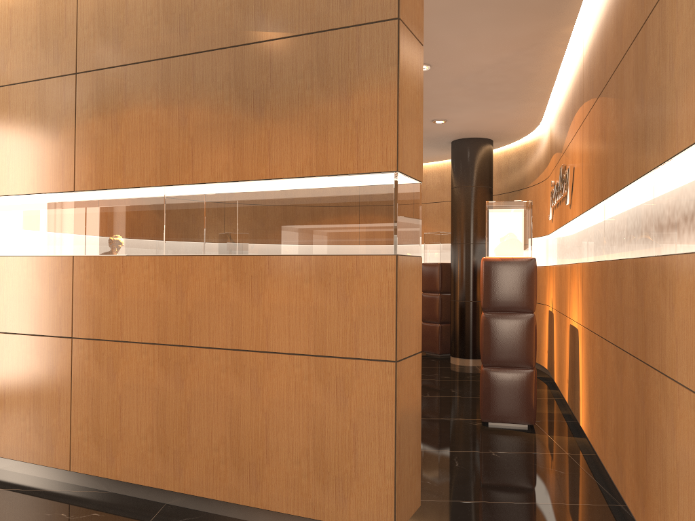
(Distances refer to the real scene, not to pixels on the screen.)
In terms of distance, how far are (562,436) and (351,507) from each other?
8.89 feet

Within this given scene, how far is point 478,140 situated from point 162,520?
22.8 feet

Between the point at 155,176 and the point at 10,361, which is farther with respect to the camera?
the point at 10,361

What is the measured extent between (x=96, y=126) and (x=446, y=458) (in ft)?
10.8

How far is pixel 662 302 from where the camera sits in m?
2.62

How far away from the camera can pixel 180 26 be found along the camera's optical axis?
3465 millimetres

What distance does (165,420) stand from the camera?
3457 mm

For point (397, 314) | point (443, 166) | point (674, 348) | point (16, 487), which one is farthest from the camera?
point (443, 166)

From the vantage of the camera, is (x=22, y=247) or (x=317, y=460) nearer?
(x=317, y=460)

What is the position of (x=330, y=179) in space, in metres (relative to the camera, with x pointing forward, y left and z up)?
(3.06, 0.09, 0.41)

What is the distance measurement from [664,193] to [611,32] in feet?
5.42

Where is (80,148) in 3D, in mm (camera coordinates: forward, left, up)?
(3767, 1672, 699)

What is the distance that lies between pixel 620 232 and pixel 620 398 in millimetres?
958

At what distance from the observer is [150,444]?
11.5 ft

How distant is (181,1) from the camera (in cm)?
346

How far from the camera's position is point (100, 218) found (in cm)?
369

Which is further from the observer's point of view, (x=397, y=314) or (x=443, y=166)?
(x=443, y=166)

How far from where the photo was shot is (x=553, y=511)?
345 cm

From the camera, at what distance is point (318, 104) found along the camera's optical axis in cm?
309

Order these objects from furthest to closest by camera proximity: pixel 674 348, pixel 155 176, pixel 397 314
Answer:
pixel 155 176
pixel 397 314
pixel 674 348

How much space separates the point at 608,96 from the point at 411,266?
188 centimetres

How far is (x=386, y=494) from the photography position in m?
2.90

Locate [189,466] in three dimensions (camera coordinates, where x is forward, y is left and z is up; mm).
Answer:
(3384, 891, -1158)
